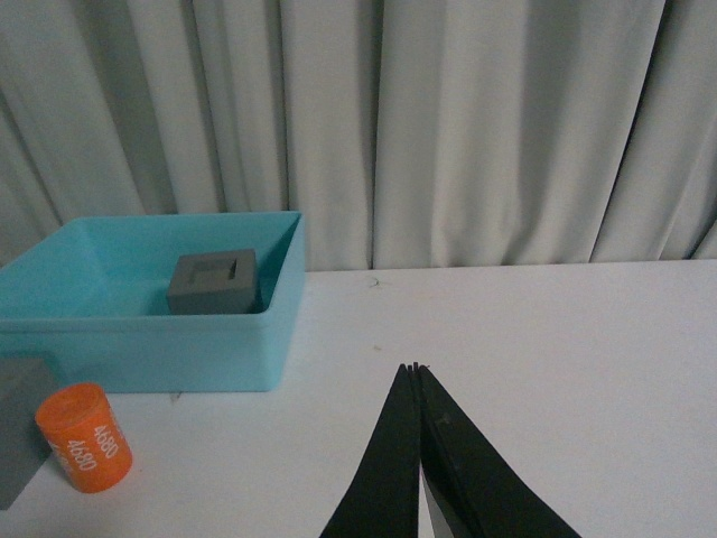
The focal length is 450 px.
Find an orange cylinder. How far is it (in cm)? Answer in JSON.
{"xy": [75, 420], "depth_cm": 33.6}
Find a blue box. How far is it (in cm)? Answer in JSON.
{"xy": [83, 302], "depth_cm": 60.6}
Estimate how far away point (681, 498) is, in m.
0.36
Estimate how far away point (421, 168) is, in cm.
57.5
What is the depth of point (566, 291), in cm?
61.5
